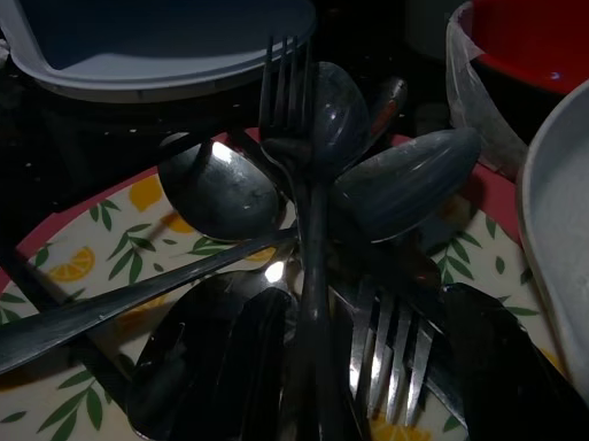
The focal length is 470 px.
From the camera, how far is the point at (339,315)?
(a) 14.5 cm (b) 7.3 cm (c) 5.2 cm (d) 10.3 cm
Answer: a
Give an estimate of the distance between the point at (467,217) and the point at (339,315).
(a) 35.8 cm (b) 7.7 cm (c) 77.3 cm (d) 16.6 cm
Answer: b
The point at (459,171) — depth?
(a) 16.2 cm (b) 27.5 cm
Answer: a
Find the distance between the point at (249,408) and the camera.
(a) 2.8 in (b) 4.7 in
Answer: a
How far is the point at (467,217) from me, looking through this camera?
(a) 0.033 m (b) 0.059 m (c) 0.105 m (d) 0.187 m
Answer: d
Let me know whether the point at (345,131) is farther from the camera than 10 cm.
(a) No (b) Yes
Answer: b
